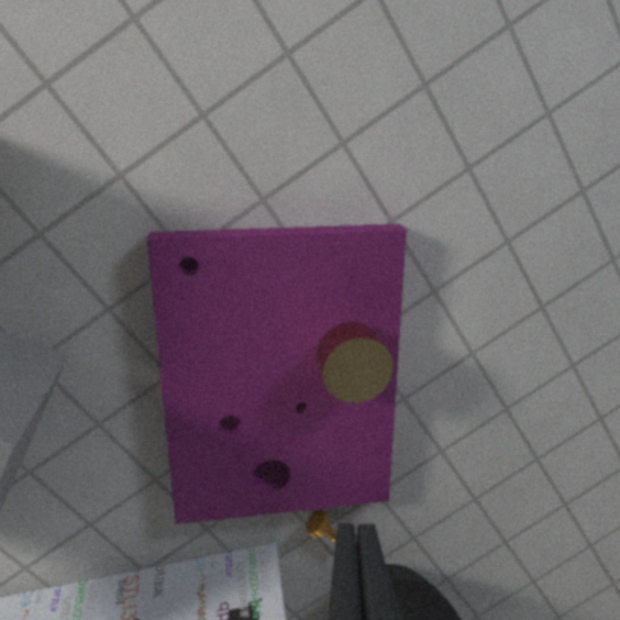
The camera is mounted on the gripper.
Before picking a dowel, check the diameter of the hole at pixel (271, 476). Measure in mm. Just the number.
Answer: 17
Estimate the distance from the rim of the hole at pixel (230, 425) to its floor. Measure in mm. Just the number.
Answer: 4
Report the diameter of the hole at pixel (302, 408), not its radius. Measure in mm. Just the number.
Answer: 5
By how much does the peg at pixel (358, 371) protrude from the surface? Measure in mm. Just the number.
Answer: 16
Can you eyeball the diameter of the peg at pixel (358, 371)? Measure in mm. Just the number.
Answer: 27
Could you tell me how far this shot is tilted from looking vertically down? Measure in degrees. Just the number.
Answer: 23
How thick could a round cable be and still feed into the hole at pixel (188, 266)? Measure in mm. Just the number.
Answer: 7
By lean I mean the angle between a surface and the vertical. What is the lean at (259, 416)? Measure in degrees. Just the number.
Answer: 90
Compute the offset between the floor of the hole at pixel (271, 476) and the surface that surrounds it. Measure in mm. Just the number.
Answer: 8
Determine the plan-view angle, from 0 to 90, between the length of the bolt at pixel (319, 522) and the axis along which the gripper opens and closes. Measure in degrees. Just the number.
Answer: 47
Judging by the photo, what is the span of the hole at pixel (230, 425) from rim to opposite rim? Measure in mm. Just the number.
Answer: 9
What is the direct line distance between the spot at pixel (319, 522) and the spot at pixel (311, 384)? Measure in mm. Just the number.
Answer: 73
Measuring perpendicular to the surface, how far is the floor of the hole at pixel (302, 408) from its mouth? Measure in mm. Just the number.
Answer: 4
